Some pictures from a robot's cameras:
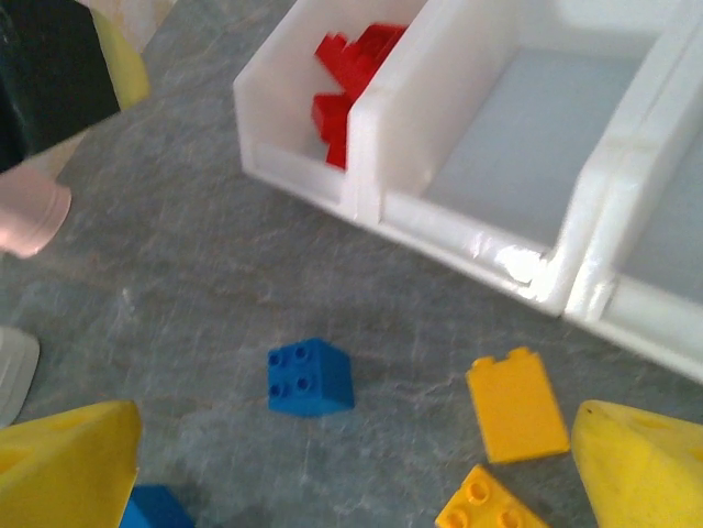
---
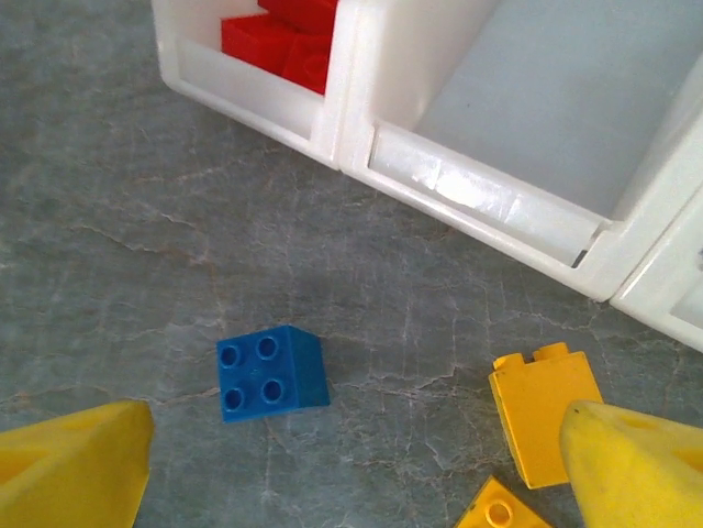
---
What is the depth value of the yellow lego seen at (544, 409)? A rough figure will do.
14 cm
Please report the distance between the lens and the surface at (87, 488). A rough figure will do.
7 cm
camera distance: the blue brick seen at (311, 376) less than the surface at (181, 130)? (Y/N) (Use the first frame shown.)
Y
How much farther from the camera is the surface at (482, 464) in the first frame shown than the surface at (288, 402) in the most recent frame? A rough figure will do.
5 cm
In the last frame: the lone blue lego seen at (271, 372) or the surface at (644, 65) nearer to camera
The lone blue lego seen at (271, 372)
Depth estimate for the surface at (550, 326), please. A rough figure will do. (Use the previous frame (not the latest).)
22 cm
